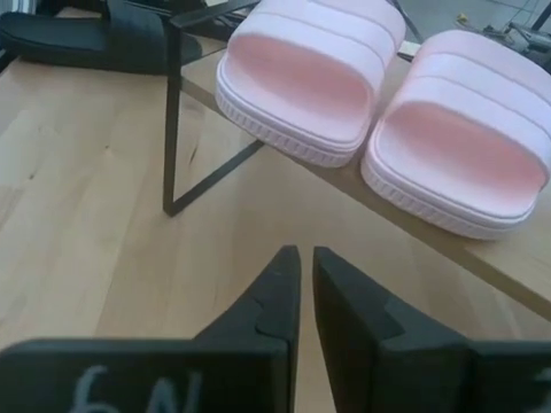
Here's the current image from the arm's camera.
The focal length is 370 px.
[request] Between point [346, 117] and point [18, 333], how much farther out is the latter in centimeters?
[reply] 5.4 cm
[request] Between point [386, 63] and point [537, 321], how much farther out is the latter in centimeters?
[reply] 16.1 cm
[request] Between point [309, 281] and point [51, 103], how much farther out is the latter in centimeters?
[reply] 6.8 cm
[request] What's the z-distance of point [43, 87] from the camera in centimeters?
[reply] 41.5 cm
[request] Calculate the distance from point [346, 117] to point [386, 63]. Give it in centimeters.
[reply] 4.3 cm
